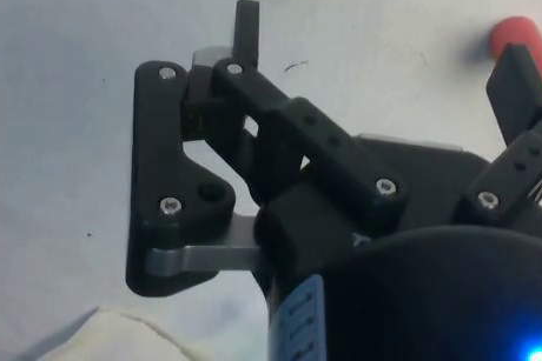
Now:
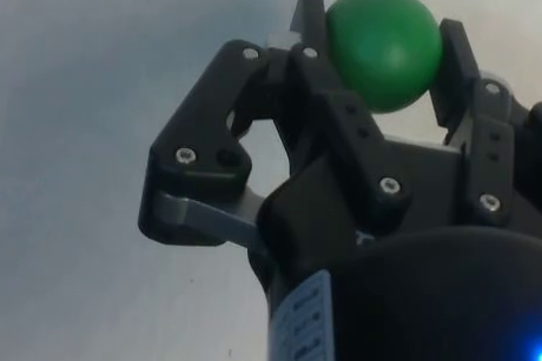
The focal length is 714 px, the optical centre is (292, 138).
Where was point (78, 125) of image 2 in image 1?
out of view
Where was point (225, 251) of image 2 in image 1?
hidden
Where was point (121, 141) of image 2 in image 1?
out of view
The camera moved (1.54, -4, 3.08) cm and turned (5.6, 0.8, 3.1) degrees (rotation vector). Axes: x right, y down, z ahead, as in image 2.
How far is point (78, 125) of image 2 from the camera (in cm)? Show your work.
Match in image 1: out of view, so can't triangulate
Estimated depth ≈ 38.0 cm
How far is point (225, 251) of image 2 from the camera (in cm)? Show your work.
Match in image 1: hidden, so can't triangulate
Estimated depth ≈ 43.7 cm
